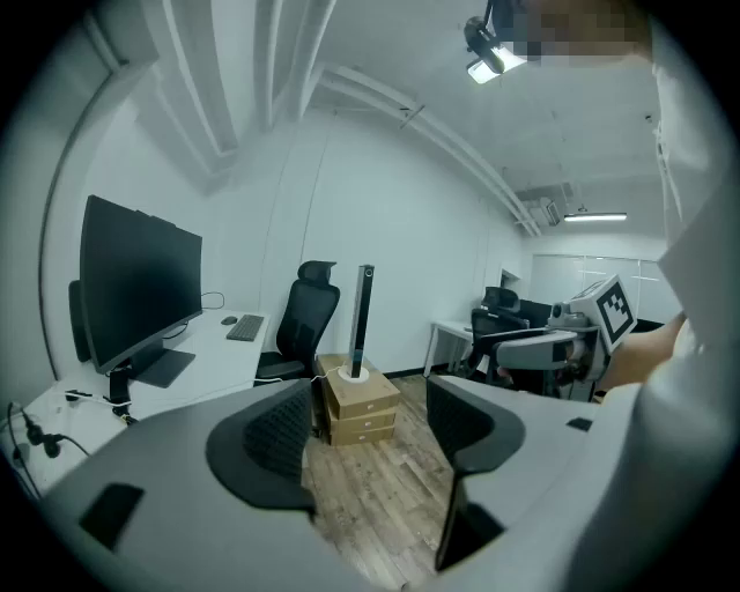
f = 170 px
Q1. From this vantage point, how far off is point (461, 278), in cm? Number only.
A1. 232

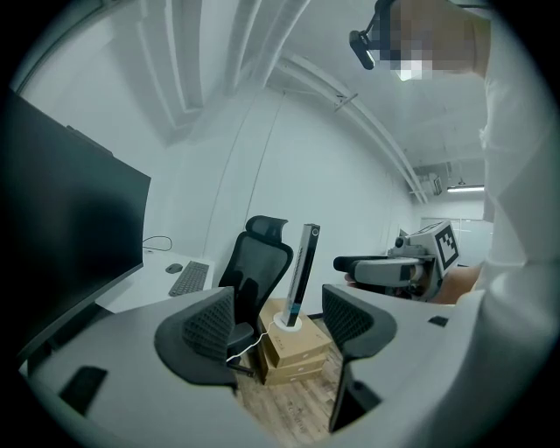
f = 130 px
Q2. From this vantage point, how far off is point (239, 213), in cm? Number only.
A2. 114

